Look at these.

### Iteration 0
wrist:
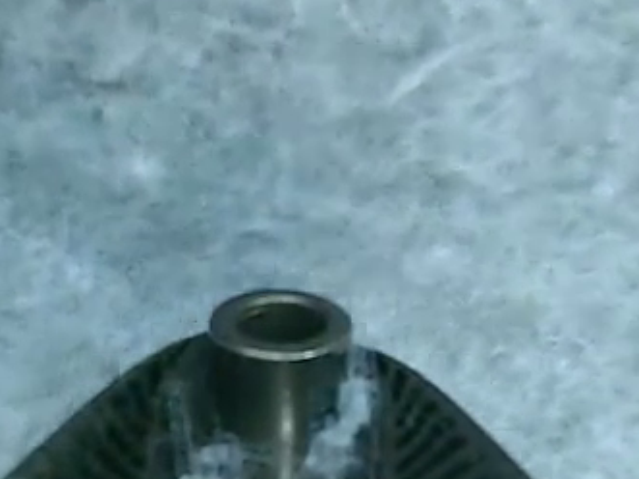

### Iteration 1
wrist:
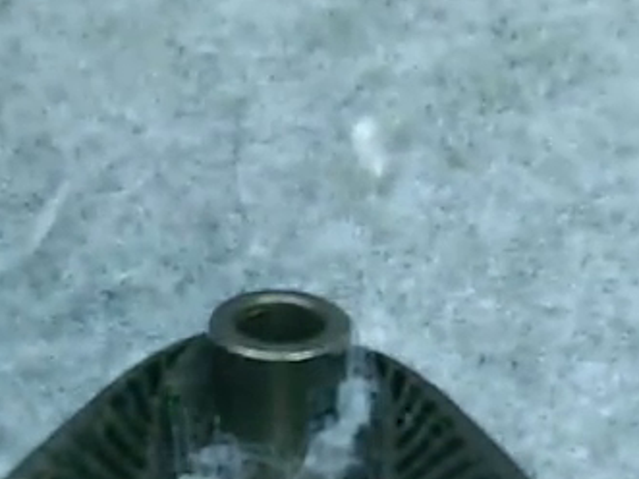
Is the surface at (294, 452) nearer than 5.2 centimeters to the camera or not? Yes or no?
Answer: No.
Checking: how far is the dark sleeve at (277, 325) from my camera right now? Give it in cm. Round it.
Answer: Around 11 centimeters.
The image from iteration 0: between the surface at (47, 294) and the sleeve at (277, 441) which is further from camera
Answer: The surface at (47, 294).
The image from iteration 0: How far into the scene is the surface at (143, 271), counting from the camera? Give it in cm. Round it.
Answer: Around 14 centimeters.
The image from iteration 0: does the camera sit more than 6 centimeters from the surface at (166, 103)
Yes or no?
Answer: Yes.
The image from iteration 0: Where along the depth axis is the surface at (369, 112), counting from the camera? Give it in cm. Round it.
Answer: Around 13 centimeters.
